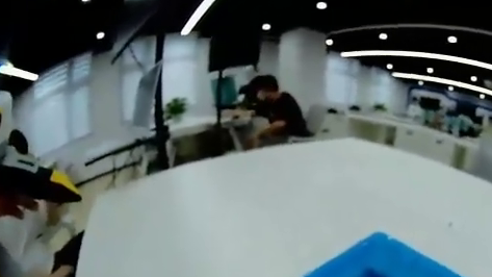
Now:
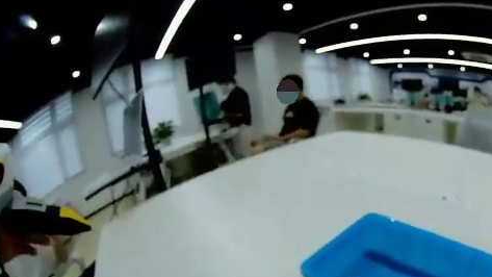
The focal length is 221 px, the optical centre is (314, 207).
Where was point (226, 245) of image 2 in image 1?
[221, 238]
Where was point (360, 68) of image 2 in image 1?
[381, 78]
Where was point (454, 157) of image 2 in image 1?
[463, 184]
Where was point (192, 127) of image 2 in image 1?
[205, 108]
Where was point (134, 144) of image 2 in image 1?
[144, 115]
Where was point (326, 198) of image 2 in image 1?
[331, 205]
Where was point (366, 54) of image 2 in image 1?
[390, 66]
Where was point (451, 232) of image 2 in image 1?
[454, 262]
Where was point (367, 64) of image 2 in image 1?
[389, 75]
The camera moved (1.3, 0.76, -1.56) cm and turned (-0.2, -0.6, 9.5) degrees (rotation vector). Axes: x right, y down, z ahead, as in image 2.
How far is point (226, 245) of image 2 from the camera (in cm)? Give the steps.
Match in image 1: (221, 238)
Lens distortion: too large to triangulate
Estimated depth: about 32.6 cm
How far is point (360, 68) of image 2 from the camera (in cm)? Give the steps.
Match in image 1: (381, 78)
Lens distortion: too large to triangulate
Estimated depth: about 449.3 cm
